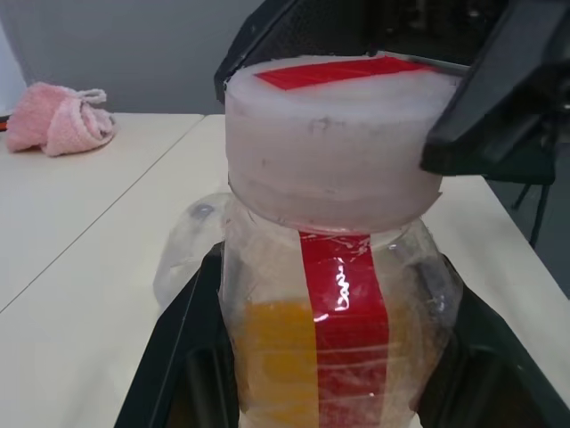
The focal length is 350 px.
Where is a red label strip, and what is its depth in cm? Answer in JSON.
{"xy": [347, 360], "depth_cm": 5.9}
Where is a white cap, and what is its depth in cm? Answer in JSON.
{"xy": [323, 155], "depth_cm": 5.3}
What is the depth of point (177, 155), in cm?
48.4
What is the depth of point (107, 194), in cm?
39.4
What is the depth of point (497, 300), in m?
0.26
